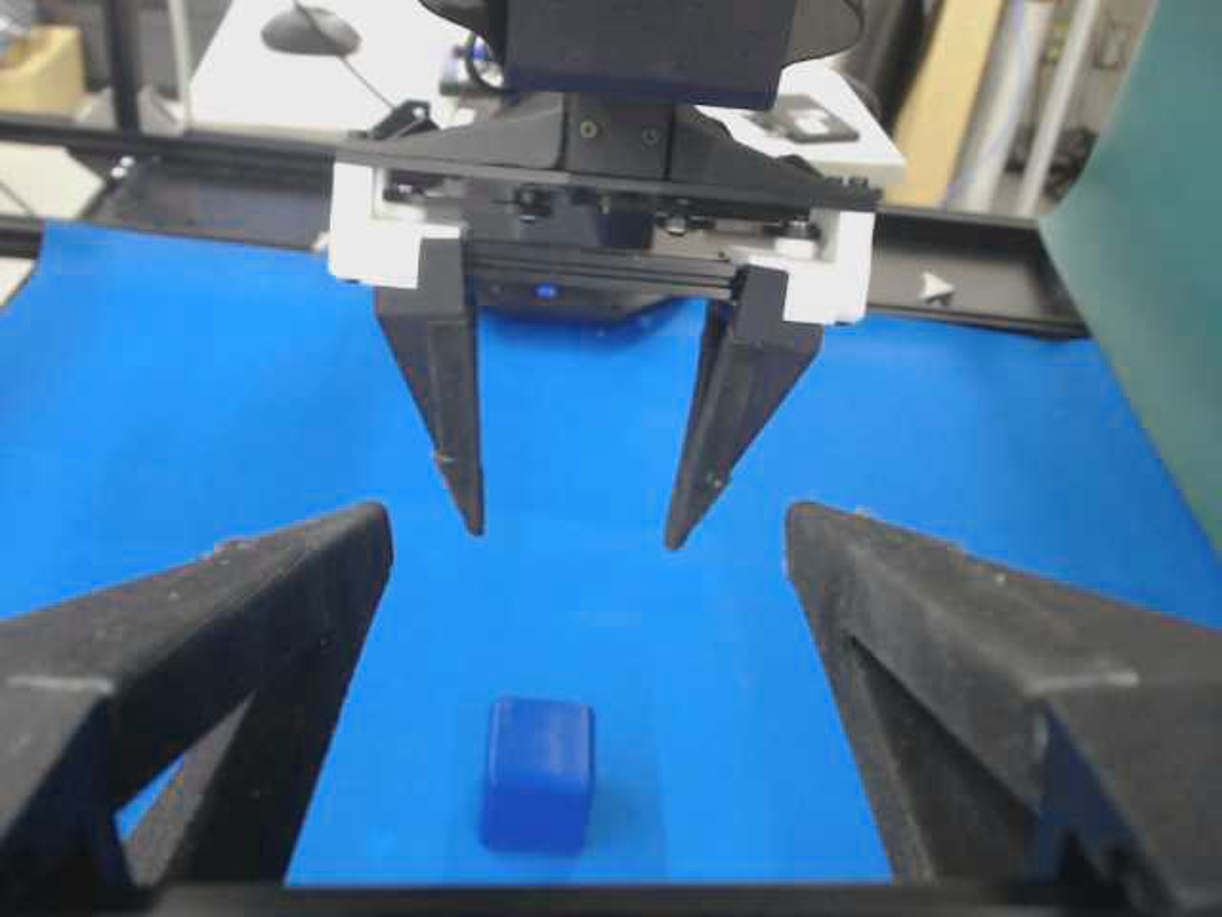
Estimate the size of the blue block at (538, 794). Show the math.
Actual size ~ 5.3 cm
Endpoints: (534, 851), (545, 702)
Apparent size = sqrt((545 - 534)**2 + (851 - 702)**2) = 149 px
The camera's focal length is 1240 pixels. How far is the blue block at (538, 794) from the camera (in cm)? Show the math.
Depth = focal length * actual size / apparent size = 1240 * 5.3 / 149 = 44.1 cm
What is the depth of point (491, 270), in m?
0.285
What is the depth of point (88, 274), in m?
0.740
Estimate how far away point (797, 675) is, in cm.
54.2
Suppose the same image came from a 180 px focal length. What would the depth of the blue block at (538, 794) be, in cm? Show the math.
Depth = focal length * actual size / apparent size = 180 * 5.3 / 149 = 6.4 cm
